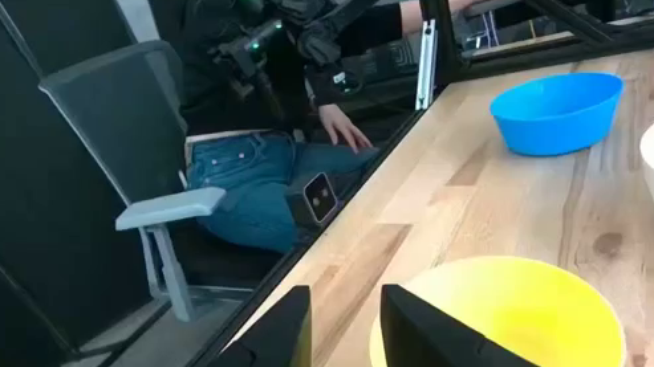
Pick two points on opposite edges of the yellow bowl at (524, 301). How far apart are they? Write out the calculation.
Actual span: about 10.5 cm
Edge pixels: (445, 263), (624, 355)
Span in pixels = sqrt((624 - 445)^2 + (355 - 263)^2) = 201 px
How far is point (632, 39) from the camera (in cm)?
58.2
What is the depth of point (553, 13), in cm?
61.9
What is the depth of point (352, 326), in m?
0.326
